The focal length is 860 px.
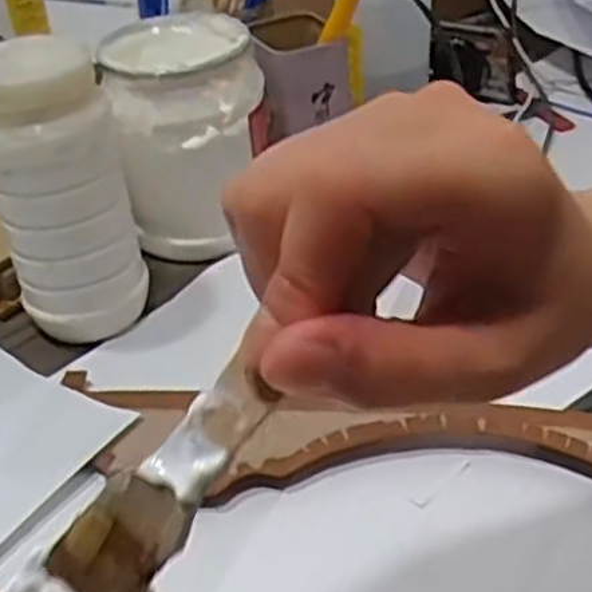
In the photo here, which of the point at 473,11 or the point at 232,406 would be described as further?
the point at 473,11

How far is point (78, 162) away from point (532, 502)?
309 mm

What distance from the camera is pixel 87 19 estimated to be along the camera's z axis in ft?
3.960

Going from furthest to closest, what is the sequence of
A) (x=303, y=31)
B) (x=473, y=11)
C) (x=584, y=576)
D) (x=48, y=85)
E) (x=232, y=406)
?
(x=473, y=11) → (x=303, y=31) → (x=48, y=85) → (x=584, y=576) → (x=232, y=406)

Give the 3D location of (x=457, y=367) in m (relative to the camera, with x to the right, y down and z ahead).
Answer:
(0.037, 0.016, 0.194)

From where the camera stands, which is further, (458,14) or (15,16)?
(458,14)

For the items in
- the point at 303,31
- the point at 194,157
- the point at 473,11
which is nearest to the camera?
the point at 194,157

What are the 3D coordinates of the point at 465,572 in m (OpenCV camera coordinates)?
(0.080, 0.130, 0.402)

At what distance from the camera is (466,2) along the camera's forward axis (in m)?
1.015

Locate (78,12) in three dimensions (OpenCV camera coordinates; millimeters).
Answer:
(-306, -399, 1229)

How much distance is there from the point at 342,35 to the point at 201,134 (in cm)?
16.1

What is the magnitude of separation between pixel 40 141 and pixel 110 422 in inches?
6.42

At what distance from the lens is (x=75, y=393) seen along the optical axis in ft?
1.736

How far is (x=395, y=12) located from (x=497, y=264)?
58.1cm

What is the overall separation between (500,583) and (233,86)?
357 mm

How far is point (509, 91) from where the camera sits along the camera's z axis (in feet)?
2.655

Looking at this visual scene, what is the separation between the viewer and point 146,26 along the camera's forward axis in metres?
0.639

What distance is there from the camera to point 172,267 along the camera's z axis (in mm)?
638

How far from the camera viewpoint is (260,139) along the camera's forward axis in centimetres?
60.9

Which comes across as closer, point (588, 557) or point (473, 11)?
point (588, 557)

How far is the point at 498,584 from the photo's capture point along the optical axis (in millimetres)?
396

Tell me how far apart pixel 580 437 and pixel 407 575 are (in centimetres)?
11.7

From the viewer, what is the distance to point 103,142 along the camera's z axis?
497mm
